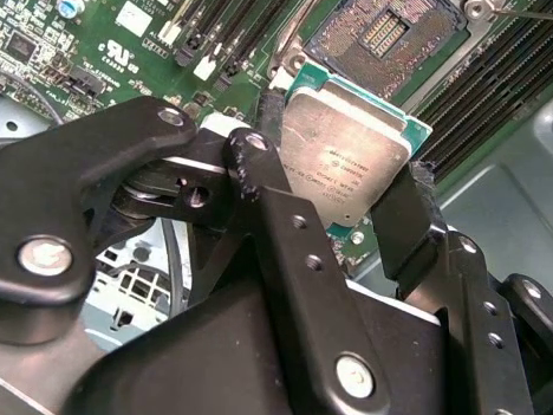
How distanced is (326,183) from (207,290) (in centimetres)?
6.1

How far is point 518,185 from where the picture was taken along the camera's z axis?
22.3 cm

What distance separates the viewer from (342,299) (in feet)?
0.250

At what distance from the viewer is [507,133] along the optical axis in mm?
241

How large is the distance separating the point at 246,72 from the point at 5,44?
11.5 cm

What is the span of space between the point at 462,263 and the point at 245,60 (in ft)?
0.497

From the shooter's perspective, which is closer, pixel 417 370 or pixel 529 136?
pixel 417 370

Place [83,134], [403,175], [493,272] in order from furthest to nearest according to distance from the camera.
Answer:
[493,272]
[403,175]
[83,134]

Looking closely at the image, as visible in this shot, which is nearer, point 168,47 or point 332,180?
point 332,180

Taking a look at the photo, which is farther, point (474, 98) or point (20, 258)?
point (474, 98)

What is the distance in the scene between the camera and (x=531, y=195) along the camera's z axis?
21.2cm

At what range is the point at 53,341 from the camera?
6.7cm

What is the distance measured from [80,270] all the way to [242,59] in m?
0.172

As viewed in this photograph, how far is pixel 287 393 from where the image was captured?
0.066 m

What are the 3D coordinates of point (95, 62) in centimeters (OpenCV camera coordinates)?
(-8.8, -7.1, 22.8)

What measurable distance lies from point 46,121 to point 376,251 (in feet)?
0.666

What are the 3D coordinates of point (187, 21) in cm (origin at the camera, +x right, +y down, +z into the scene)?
(-4.1, -8.5, 21.1)

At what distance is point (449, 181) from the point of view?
259 mm

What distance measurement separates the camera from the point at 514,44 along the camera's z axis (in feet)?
0.696

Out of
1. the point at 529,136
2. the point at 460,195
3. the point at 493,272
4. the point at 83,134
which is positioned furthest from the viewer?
the point at 460,195

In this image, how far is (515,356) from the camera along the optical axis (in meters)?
0.086

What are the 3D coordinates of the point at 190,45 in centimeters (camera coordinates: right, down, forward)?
(-3.9, -7.3, 21.0)
